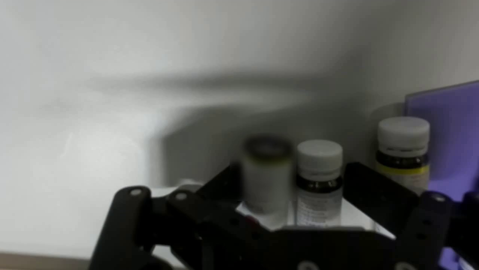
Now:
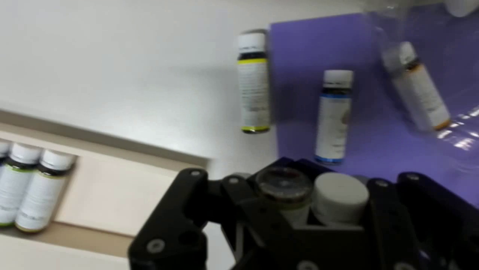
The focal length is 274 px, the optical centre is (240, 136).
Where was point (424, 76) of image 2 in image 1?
out of view
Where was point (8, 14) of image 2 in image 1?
out of view
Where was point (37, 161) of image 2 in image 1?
out of view
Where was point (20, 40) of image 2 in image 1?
[10, 154]
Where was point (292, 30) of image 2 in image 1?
[441, 104]
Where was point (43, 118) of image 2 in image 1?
[63, 255]
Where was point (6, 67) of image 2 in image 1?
out of view
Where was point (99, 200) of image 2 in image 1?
out of view
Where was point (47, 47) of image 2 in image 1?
[55, 161]
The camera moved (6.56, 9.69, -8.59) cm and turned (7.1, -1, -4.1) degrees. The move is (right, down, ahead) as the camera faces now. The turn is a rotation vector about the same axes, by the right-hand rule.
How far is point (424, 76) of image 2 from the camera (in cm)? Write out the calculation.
Same point in image 1: out of view, so can't triangulate
Depth by eye ≈ 21.5 cm
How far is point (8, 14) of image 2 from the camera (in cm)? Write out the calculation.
Same point in image 1: out of view, so can't triangulate
Depth by eye ≈ 22.1 cm
